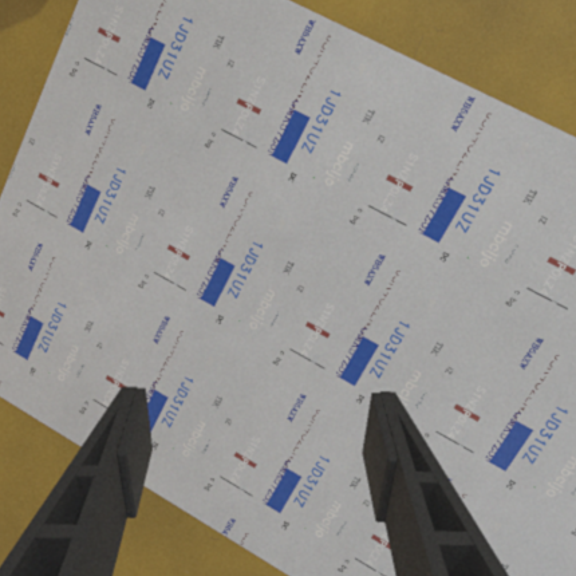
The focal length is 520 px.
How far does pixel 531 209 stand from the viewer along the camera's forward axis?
0.195 meters

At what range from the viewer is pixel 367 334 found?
0.211 m

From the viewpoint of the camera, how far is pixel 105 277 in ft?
0.735

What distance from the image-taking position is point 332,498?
225mm

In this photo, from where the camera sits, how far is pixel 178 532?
239mm

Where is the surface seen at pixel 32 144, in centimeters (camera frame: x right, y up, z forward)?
(-11.0, 6.2, 21.9)

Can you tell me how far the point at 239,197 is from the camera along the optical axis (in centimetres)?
21.0

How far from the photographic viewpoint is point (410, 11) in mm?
190

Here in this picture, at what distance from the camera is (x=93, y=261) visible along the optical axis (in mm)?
224

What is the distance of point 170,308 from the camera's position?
22.2 cm

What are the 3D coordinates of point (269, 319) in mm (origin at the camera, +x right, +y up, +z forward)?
(-8, -13, 216)

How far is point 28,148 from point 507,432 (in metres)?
0.229

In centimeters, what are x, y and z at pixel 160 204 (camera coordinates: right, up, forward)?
(-5.3, 3.5, 21.5)
